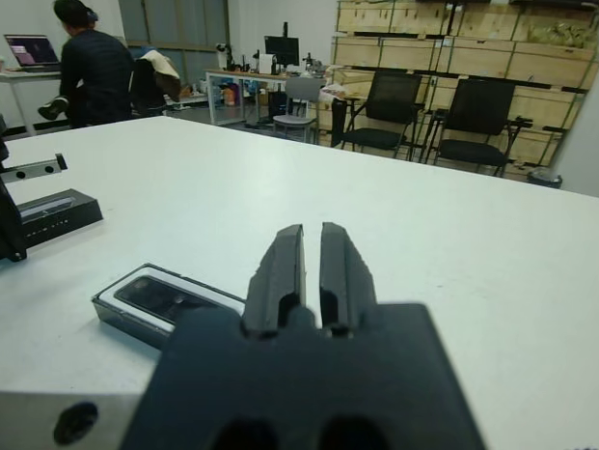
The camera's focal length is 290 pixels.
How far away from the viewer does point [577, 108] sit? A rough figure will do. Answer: 234 cm
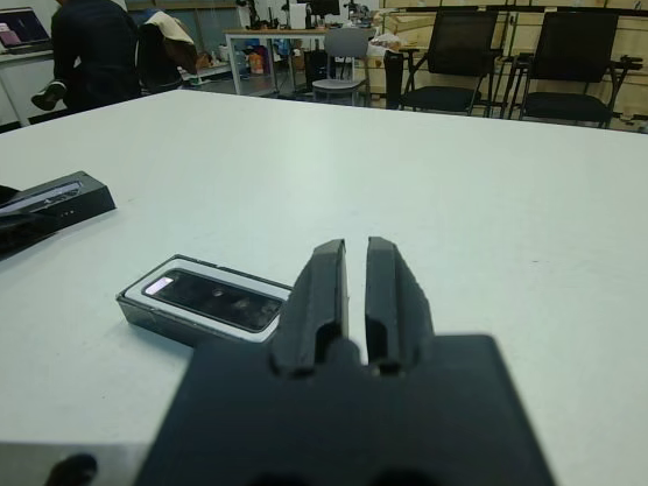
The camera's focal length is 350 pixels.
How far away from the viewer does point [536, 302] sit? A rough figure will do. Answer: 22 cm
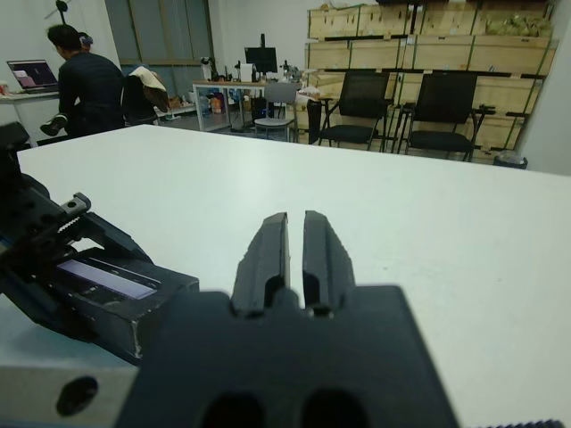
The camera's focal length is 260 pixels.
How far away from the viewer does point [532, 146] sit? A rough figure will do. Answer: 226 cm
